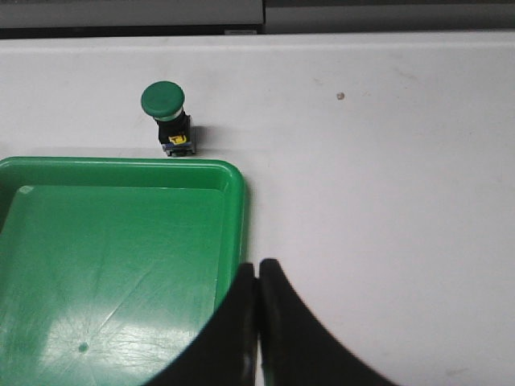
In the left-right direction, the green cap is displaced from the claw by 0.08 metres left.
The fingertips would draw level with the green cap after a forward move of 0.25 metres.
Going by the hand-eye camera, the hand must shift toward the green cap up.
